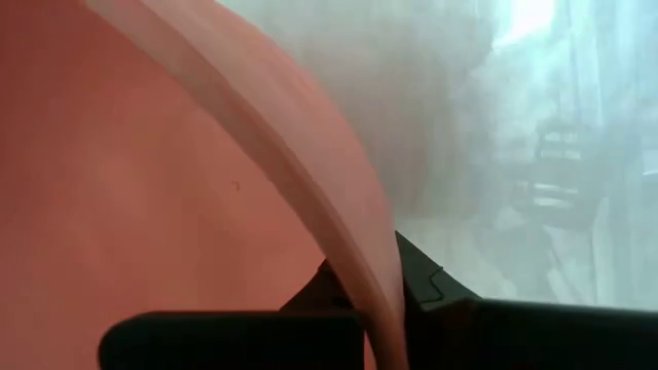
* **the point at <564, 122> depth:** 10.2 centimetres
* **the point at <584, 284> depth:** 11.6 centimetres
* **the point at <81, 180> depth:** 12.5 centimetres
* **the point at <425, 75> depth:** 10.8 centimetres
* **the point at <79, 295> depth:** 12.9 centimetres
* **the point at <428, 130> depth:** 11.4 centimetres
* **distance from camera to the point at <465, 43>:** 10.2 centimetres
